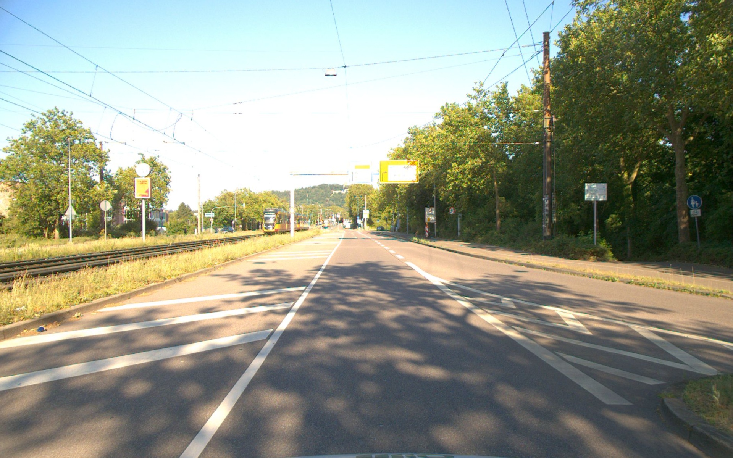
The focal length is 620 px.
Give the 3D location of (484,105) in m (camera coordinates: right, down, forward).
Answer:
(8.32, -8.53, 45.91)

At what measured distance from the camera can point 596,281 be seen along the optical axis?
18292mm

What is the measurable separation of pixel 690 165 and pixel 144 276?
3518 cm

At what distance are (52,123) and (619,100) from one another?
5966 centimetres

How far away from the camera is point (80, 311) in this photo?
10.2m

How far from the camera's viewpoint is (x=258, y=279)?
17.2m

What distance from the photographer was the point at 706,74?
20.0m

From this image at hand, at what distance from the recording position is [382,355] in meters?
7.29

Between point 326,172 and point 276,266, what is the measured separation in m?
36.3

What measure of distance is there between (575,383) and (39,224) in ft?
232

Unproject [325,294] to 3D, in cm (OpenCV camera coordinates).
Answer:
(-107, 149, 1400)

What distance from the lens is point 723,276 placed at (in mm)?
19400

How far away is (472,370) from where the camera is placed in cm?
660

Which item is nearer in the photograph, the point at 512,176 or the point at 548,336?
the point at 548,336

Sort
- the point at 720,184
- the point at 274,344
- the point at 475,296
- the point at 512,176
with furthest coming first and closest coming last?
the point at 512,176, the point at 720,184, the point at 475,296, the point at 274,344

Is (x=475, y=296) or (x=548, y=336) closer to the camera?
(x=548, y=336)

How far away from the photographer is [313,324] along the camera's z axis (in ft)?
31.3

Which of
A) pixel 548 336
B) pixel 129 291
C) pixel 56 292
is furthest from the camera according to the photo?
pixel 129 291

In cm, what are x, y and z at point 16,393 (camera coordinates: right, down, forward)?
(-321, 144, 555)

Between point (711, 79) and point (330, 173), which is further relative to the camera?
point (330, 173)

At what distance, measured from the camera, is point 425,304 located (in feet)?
40.1

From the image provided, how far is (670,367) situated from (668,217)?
102 ft

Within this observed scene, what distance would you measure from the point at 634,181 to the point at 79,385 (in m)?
47.7
